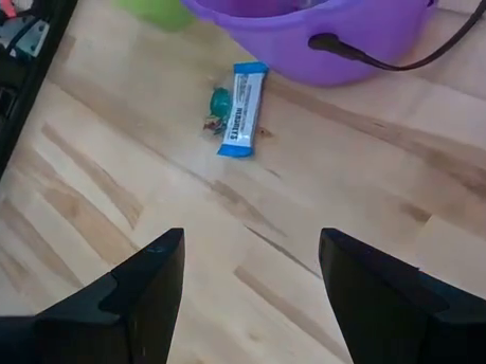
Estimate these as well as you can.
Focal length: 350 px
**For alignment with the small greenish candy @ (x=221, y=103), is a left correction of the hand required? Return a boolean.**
True

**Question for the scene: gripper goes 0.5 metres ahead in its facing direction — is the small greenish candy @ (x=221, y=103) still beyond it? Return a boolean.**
False

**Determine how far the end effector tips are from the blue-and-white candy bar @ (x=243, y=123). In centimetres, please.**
23

